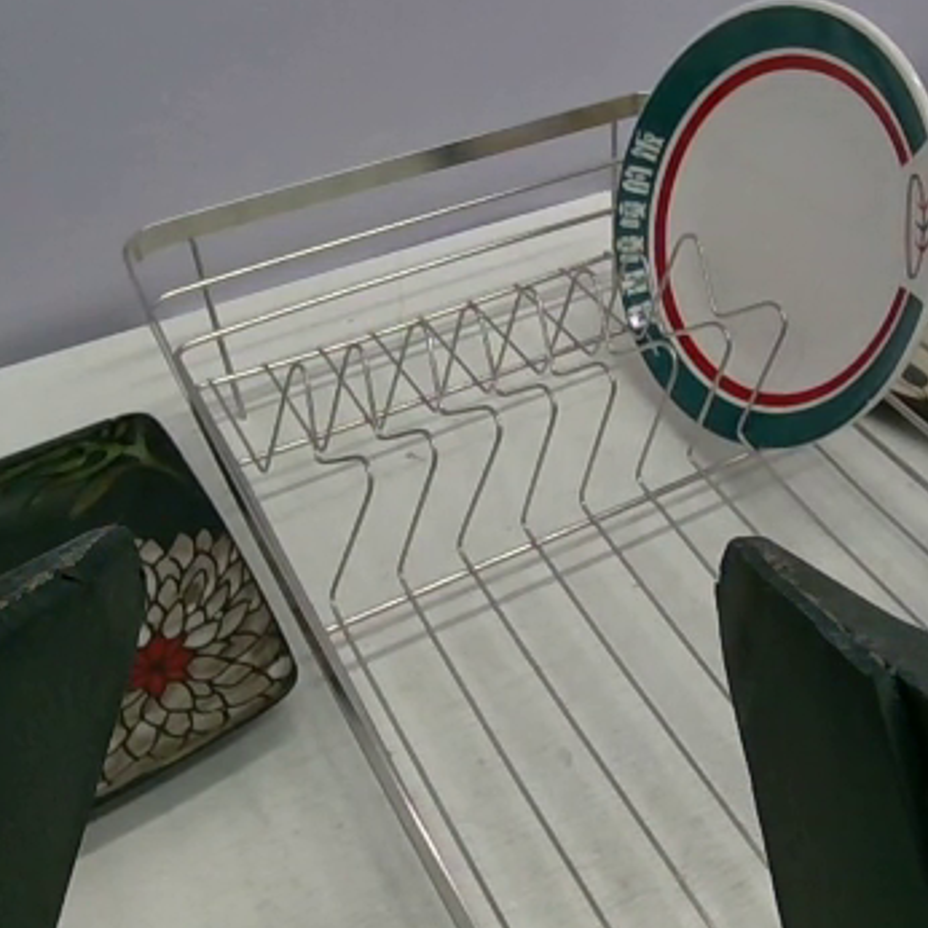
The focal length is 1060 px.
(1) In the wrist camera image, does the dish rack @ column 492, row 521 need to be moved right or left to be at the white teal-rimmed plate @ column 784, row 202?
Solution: right
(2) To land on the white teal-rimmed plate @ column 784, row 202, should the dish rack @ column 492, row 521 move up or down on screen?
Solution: up
